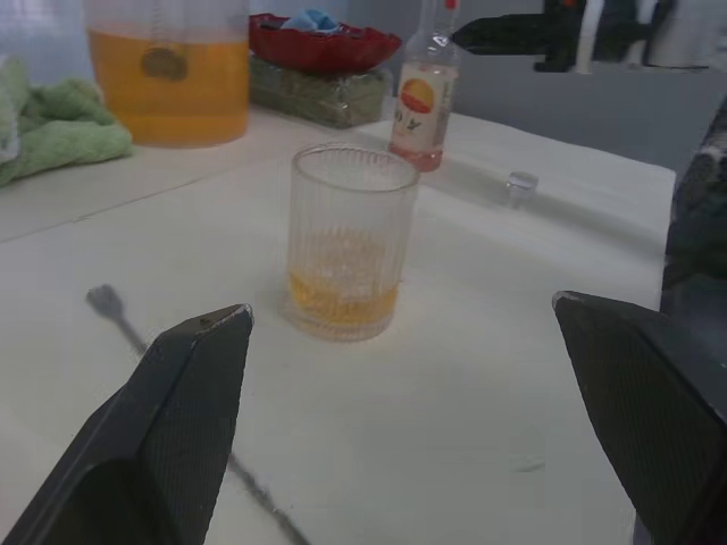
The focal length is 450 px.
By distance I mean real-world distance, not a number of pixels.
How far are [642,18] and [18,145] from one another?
1.570 ft

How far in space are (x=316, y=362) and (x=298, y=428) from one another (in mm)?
46

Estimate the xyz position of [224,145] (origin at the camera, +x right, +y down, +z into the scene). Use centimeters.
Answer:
(-15.7, -14.4, 50.5)

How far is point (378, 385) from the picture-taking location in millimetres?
233

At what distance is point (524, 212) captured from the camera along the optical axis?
0.441 m

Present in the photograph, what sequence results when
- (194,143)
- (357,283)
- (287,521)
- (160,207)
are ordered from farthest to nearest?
(194,143) → (160,207) → (357,283) → (287,521)

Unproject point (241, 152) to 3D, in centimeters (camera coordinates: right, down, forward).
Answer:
(-13.5, -13.3, 49.5)

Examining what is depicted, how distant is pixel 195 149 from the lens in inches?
19.22

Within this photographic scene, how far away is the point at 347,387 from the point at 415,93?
1.106ft

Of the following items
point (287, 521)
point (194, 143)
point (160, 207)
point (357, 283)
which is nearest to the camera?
point (287, 521)

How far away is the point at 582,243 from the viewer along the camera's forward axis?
0.401 meters

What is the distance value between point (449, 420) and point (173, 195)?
0.302 meters

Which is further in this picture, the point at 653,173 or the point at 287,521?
the point at 653,173

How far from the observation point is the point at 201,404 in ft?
0.235

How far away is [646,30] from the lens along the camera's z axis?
329 millimetres

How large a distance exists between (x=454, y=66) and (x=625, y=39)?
0.159m

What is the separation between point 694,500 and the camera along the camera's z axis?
0.060m

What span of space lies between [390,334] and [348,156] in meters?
0.107

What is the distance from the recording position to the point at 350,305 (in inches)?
9.37

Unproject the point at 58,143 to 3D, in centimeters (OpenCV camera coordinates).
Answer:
(-26.5, -11.2, 38.4)

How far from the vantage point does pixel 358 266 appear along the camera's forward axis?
225 mm

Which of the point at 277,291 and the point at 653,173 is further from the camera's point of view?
the point at 653,173

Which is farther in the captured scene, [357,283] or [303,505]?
[357,283]
